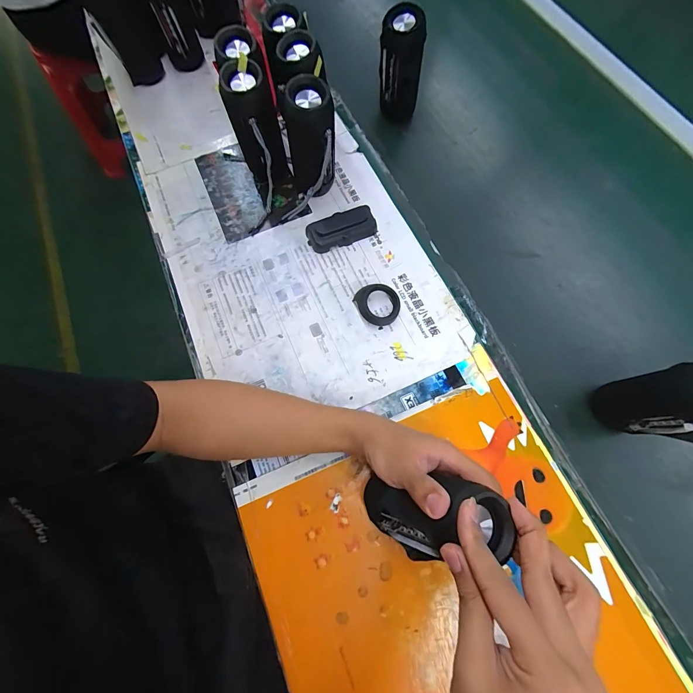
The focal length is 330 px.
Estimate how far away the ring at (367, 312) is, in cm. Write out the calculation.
Opposite edges: (353, 302), (400, 302)
Real size: about 6.7 cm
Size in pixels = 400 - 353 = 47 px
Depth = focal length * real size / size in pixels = 330 * 6.7 / 47 = 47.0 cm
